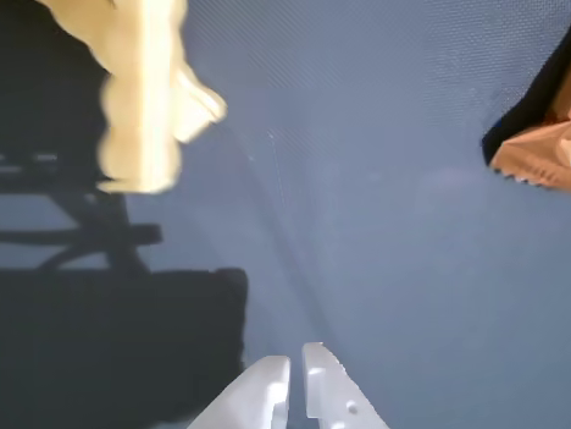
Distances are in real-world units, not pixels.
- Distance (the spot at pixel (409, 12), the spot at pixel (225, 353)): 114 millimetres
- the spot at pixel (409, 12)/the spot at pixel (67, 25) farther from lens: The spot at pixel (409, 12)
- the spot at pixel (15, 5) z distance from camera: 111 millimetres
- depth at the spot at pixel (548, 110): 124 millimetres
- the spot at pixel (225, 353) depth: 137 millimetres
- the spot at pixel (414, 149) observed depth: 127 millimetres
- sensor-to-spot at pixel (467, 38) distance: 122 millimetres
